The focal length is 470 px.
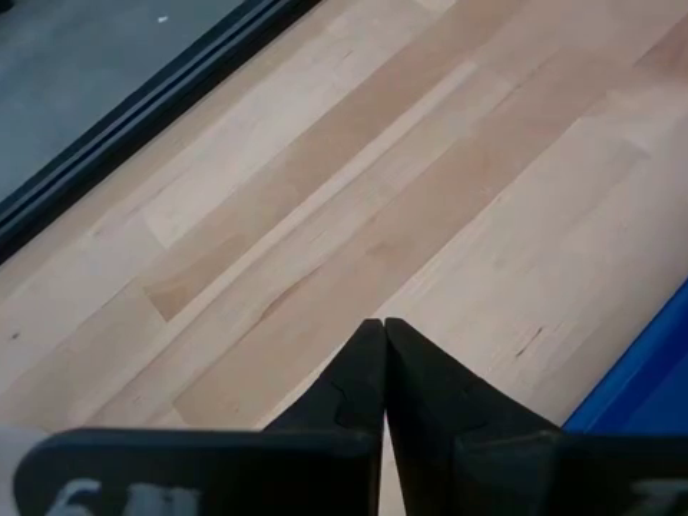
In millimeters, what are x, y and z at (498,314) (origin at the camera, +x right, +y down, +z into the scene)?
(88, 33, 268)

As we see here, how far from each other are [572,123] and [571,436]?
327 mm

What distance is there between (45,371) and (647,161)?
1.373 ft

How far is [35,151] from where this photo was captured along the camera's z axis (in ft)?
6.11

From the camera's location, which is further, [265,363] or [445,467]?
[265,363]

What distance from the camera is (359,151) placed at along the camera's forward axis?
34.0 cm

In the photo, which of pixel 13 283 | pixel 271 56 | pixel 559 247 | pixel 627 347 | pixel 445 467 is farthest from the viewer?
pixel 271 56

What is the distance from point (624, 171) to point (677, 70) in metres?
0.09

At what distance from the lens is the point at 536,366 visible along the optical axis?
9.92 inches

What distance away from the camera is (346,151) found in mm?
342

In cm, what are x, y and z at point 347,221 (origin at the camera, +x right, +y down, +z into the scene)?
(0.2, -2.5, 31.6)

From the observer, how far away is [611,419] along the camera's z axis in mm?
226

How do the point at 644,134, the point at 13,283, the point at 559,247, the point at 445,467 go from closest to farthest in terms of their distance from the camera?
the point at 445,467, the point at 559,247, the point at 644,134, the point at 13,283

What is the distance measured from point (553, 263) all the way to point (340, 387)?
0.24m

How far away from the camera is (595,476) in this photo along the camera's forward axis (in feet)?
0.11

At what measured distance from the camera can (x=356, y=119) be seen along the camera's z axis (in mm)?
354

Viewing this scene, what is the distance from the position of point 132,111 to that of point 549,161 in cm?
32.8

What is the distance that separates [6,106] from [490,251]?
245.8cm

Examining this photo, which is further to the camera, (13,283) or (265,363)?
(13,283)

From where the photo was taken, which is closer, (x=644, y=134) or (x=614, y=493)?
(x=614, y=493)

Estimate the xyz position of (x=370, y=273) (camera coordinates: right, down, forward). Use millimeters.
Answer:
(17, 10, 296)

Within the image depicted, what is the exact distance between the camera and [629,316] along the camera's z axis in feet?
0.83

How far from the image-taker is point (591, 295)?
10.32 inches
